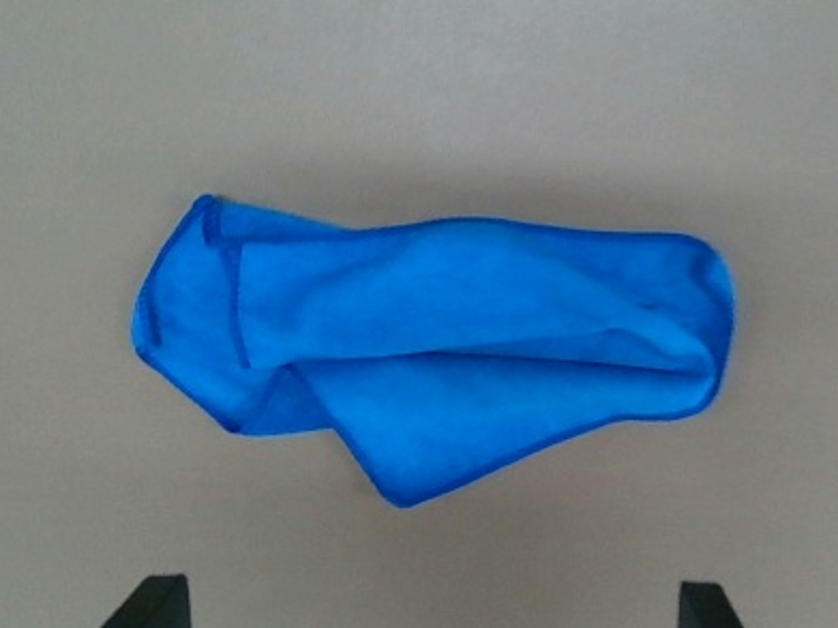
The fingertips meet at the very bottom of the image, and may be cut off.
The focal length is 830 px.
The bright blue towel at (459,346) sits 299 mm from the gripper's fingertips.
